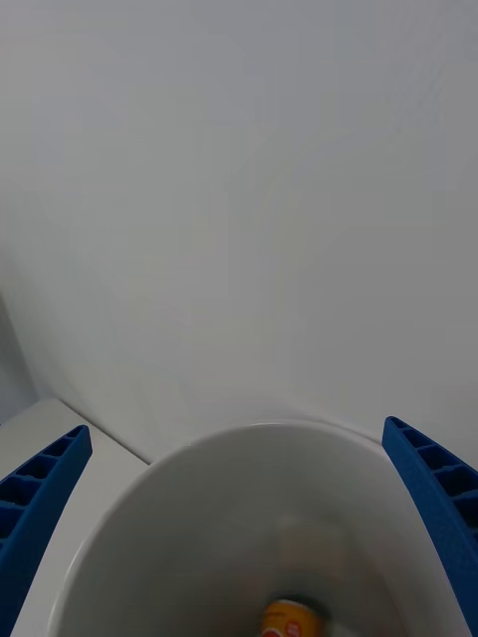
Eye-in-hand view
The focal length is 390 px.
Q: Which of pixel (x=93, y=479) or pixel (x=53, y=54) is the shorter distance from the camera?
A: pixel (x=53, y=54)
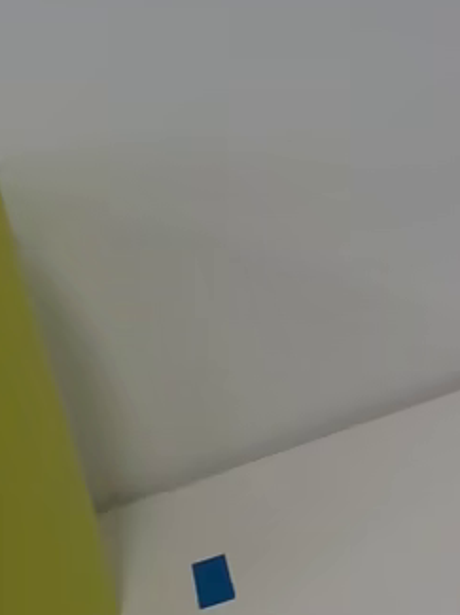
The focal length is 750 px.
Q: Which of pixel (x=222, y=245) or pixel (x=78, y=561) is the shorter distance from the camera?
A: pixel (x=78, y=561)
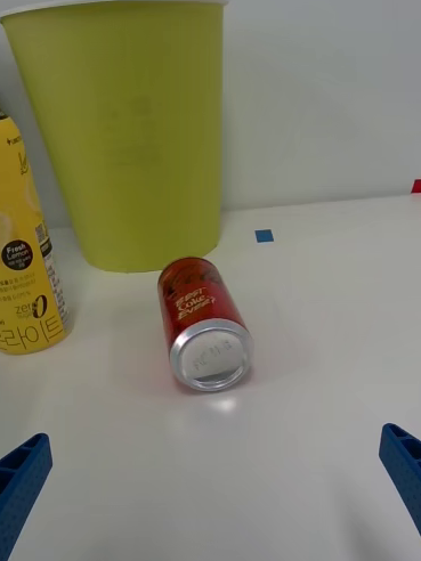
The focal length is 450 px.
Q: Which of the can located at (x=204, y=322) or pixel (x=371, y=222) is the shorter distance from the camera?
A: the can located at (x=204, y=322)
